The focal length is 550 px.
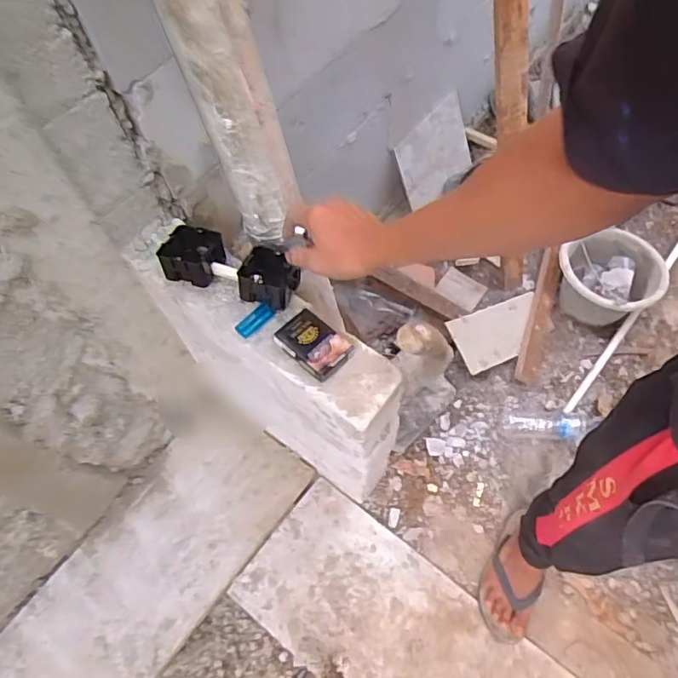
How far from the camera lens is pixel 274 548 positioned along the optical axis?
1138 millimetres

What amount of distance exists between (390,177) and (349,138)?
0.27 m

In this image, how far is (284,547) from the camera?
1141mm

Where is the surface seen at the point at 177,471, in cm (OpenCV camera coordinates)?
(-34.8, 28.5, 118.7)

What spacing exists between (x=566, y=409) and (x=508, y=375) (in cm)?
15.4

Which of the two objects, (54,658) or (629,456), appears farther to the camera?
(54,658)

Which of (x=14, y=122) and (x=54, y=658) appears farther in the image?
(x=54, y=658)

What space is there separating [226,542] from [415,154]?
101.1cm

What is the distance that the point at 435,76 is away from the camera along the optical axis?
1295 mm

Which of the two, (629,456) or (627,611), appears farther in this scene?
(627,611)

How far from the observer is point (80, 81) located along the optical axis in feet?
1.97

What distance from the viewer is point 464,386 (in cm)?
133.9

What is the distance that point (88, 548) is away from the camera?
3.626 feet

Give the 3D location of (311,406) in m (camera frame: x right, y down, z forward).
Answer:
(-0.037, 0.091, 0.743)

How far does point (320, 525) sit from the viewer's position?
1164mm

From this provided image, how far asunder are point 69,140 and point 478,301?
1.01m

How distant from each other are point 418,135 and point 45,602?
1.32 m

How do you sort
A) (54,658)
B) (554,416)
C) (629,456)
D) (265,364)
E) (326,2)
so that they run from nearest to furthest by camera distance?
(629,456)
(265,364)
(326,2)
(54,658)
(554,416)

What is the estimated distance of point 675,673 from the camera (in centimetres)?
105.1

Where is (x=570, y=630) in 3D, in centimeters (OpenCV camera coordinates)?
(45.7, 57.7, 108.9)

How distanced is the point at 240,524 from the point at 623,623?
2.595 ft

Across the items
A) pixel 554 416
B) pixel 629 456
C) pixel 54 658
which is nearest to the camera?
pixel 629 456

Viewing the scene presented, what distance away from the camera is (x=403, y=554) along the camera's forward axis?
45.09 inches
